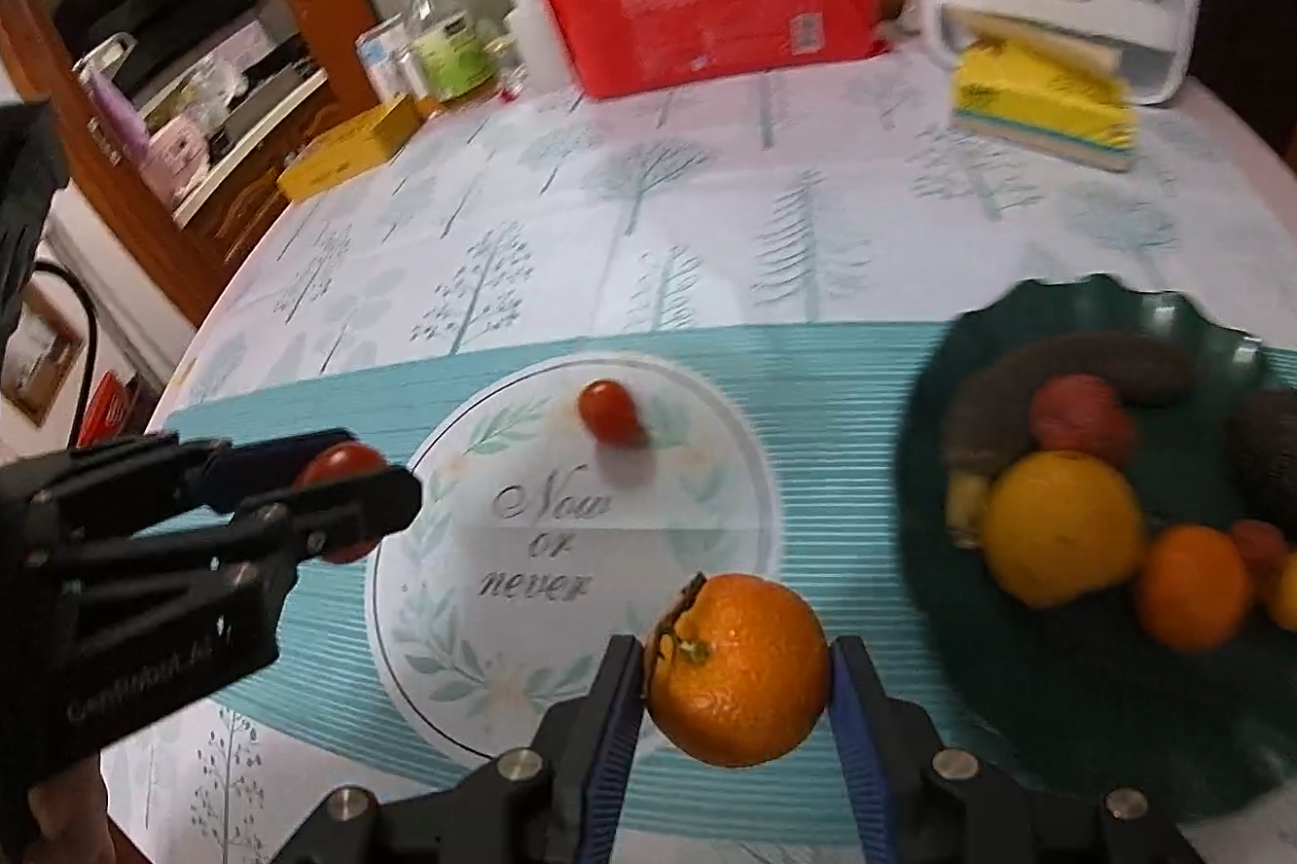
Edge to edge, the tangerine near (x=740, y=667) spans 3.4 cm.
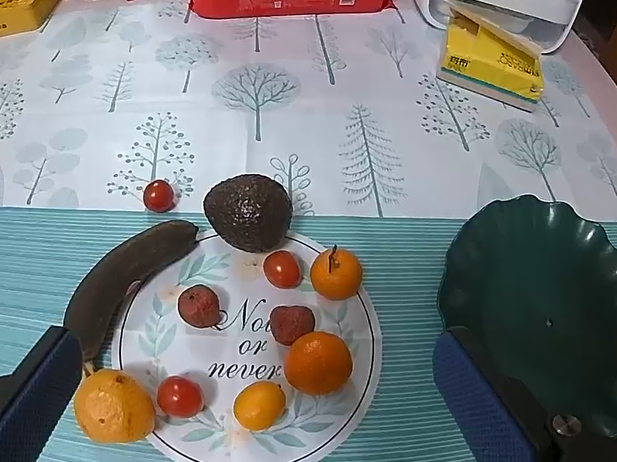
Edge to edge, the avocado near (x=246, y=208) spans 6.5 cm.
